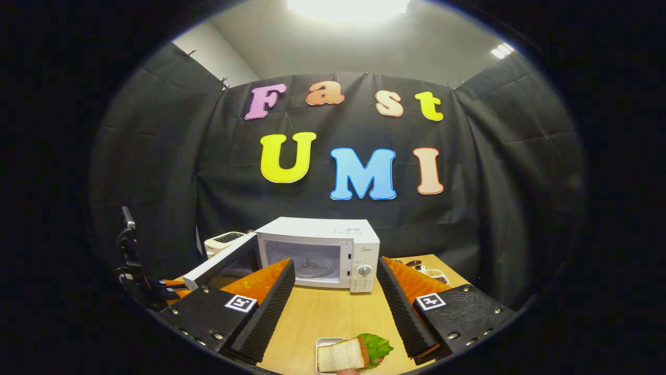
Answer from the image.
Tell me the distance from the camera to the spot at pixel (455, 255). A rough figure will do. 75 centimetres
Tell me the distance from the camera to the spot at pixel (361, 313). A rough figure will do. 37 centimetres
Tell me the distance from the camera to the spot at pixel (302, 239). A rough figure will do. 49 centimetres
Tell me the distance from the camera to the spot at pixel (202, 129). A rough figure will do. 80 centimetres
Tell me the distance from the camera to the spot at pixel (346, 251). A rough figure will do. 48 centimetres
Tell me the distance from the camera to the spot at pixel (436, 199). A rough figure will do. 81 centimetres
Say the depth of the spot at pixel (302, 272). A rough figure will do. 53 centimetres
